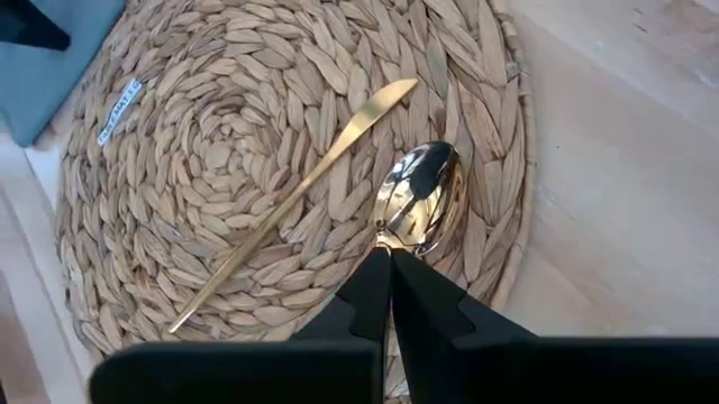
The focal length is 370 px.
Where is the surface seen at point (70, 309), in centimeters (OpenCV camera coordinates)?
(-22.9, 8.5, 28.8)

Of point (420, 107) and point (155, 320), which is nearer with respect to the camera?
point (420, 107)

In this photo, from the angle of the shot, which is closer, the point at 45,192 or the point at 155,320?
the point at 155,320

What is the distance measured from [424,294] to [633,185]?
150 millimetres

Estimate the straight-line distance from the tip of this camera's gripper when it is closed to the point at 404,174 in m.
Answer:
0.067

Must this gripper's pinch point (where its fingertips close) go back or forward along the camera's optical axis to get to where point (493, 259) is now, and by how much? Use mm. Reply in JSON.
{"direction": "forward", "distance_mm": 66}

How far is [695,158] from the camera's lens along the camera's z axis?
161mm

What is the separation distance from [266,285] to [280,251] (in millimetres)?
22

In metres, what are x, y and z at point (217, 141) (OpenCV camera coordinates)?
(-0.096, -0.042, 0.251)

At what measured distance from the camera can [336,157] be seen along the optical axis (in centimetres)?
21.2

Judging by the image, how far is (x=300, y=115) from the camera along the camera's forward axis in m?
0.226

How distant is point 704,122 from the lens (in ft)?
0.529

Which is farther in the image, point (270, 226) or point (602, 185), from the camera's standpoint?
point (270, 226)

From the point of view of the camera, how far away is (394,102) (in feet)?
0.656

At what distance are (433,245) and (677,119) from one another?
0.125 meters

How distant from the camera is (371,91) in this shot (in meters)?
0.209

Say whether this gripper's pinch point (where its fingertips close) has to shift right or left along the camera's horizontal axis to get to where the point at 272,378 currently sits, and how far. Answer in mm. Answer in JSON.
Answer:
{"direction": "left", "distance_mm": 19}

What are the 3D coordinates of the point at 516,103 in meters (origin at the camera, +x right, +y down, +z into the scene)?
(0.079, -0.050, 0.181)

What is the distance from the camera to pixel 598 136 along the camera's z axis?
0.578 feet

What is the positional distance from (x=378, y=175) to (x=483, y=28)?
95 mm

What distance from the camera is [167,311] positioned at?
0.250 meters

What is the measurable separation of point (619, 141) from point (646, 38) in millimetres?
52

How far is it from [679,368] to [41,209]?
0.422m

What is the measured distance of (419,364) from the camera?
76mm

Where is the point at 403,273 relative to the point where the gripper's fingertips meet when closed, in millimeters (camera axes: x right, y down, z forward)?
(1, -2, -22)

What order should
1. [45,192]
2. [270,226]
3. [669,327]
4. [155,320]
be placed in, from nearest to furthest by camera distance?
[669,327] → [270,226] → [155,320] → [45,192]

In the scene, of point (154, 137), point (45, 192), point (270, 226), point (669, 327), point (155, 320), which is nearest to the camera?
point (669, 327)
